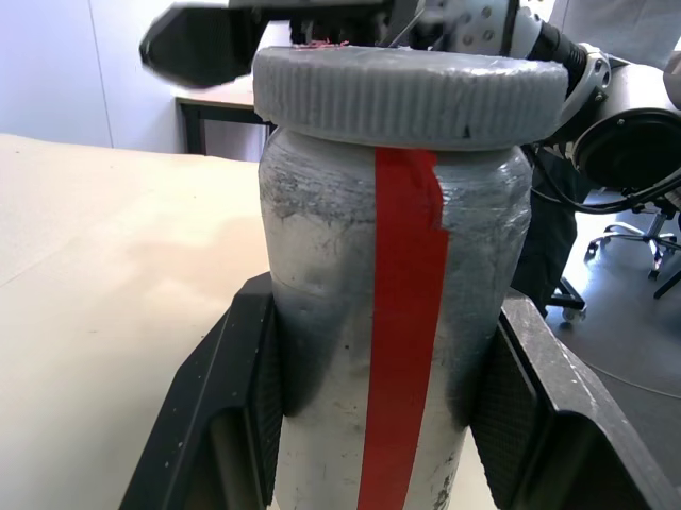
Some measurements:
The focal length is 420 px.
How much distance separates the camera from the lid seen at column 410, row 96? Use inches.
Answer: It's roughly 2.1 in from the lens.
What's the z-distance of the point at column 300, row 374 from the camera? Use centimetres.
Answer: About 7.4 cm.
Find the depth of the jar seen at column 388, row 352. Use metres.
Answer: Estimated at 0.065 m.
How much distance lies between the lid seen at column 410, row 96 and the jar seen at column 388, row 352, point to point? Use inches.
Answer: 1.5 in or so.
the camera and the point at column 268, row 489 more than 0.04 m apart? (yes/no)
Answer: Yes.
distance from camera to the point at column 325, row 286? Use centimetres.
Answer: Estimated at 6.4 cm.
